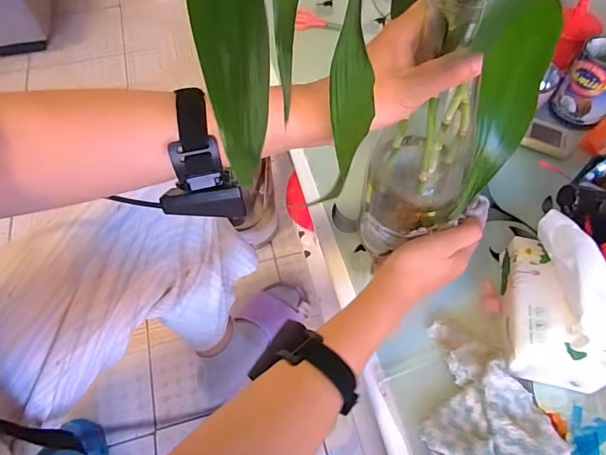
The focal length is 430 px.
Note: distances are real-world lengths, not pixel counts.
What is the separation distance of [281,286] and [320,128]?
626 mm

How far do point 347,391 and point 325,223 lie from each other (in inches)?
8.98

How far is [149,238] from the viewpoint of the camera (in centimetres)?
46.4

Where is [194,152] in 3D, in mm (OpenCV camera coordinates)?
(-80, -55, 321)

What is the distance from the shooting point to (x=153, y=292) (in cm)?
50.9

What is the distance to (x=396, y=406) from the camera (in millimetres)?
417

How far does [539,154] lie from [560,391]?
1.065 ft

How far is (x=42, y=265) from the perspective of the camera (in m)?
0.443

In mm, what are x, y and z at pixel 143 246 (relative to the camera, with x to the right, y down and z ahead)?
(-170, 20, 464)

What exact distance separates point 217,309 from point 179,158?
355 mm

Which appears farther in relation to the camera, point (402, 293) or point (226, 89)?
point (402, 293)

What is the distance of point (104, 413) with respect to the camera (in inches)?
32.56

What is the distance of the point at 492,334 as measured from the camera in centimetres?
43.2

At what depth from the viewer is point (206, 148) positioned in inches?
12.63

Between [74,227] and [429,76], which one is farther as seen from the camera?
[74,227]

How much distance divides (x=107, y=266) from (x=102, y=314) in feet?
0.177

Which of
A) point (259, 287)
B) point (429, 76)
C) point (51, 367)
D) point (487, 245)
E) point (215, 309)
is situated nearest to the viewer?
point (429, 76)

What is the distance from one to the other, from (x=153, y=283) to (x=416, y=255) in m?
0.300

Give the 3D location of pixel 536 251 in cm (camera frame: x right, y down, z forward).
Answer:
(24.7, 2.5, 44.7)

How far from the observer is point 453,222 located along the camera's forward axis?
1.370 ft

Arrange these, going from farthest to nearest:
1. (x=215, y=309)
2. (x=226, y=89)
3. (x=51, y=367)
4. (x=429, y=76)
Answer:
(x=215, y=309), (x=51, y=367), (x=429, y=76), (x=226, y=89)

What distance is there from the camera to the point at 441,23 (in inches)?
12.24

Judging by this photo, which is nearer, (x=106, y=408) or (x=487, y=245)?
(x=487, y=245)
